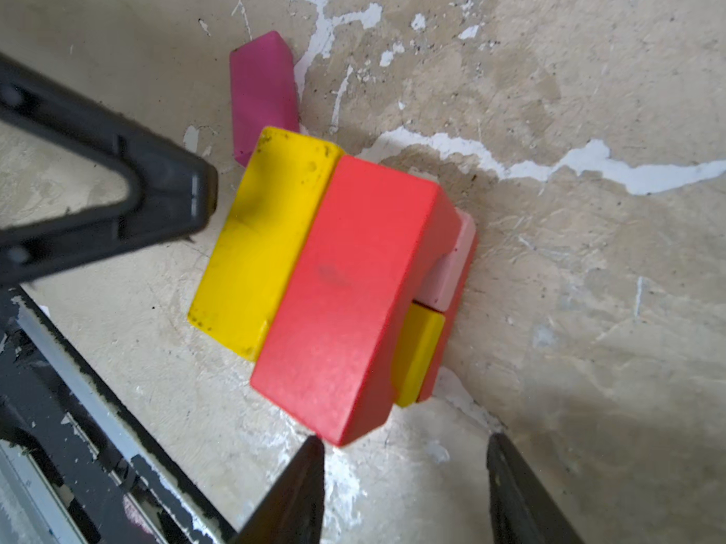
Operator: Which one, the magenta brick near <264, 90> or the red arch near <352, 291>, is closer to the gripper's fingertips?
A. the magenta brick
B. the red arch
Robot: B
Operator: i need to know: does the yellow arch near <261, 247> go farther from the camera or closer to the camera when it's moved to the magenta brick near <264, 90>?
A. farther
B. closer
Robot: A
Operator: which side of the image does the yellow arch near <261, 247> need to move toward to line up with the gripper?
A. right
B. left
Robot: A
